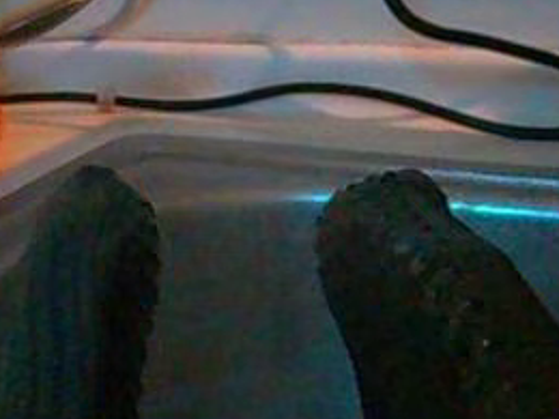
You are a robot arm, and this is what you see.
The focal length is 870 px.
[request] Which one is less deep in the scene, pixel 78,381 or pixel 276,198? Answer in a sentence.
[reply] That would be pixel 78,381.
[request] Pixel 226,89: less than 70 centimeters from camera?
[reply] Yes.
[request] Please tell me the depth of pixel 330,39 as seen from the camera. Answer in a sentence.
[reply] It's about 44.3 centimeters away.
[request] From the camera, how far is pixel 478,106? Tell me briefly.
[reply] Depth: 40.9 centimeters.
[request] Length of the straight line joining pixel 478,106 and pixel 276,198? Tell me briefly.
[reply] 11.1 centimeters or so.
